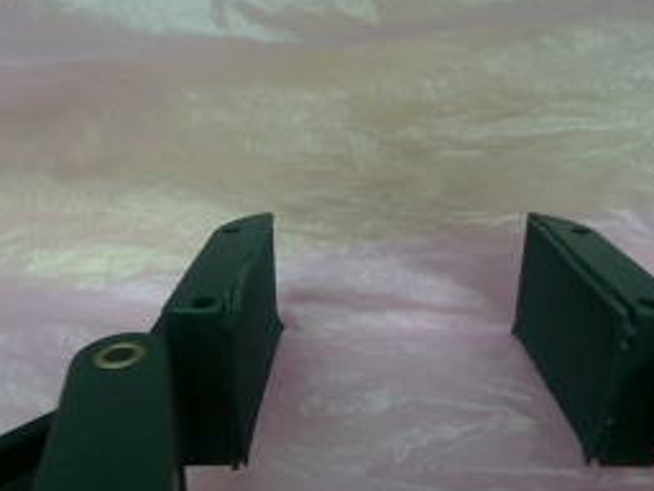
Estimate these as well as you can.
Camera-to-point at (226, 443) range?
8.4 cm

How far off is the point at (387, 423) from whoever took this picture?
10.1 cm

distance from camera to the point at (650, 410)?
7.5 cm

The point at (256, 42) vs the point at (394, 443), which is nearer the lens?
the point at (394, 443)

